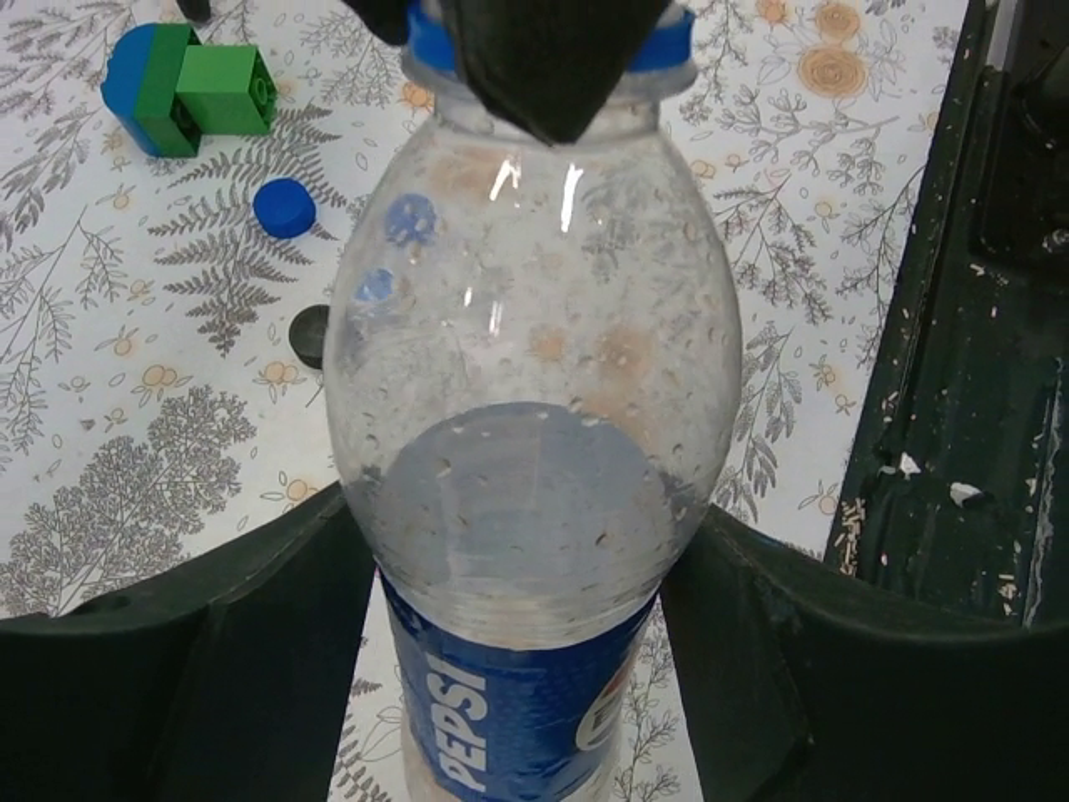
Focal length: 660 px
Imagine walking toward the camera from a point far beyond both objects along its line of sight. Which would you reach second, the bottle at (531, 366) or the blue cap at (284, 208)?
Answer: the bottle
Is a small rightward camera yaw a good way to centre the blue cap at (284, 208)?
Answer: no
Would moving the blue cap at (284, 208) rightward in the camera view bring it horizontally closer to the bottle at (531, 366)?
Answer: yes
